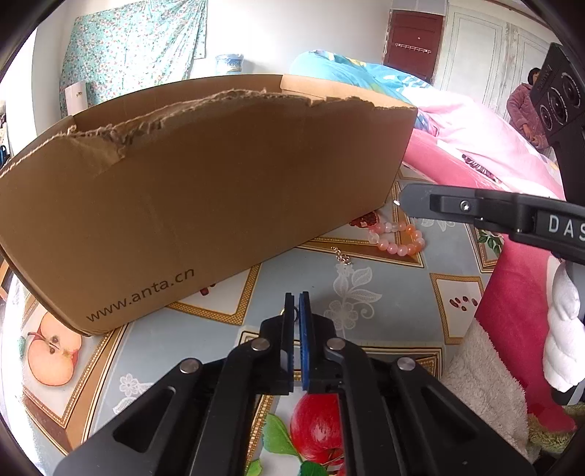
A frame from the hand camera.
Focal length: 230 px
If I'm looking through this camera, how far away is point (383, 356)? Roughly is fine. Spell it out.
four inches
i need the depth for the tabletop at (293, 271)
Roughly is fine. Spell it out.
six inches
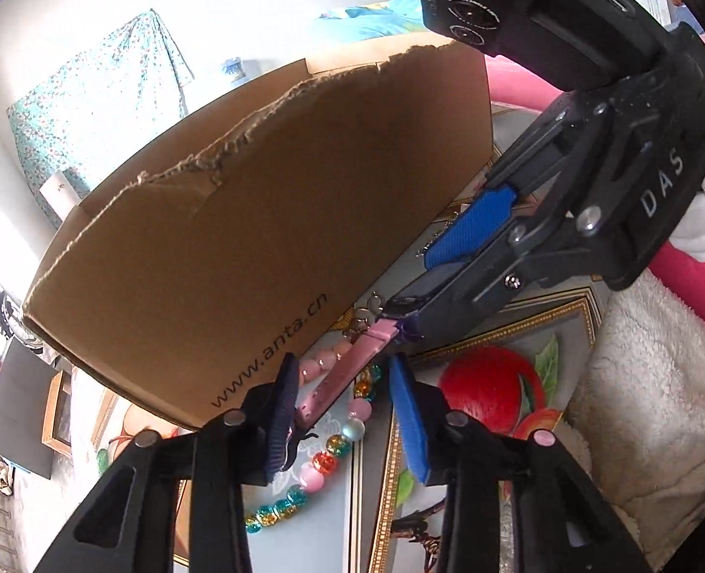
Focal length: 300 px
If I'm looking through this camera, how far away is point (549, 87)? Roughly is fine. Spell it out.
ten inches
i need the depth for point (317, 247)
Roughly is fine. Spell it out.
five inches
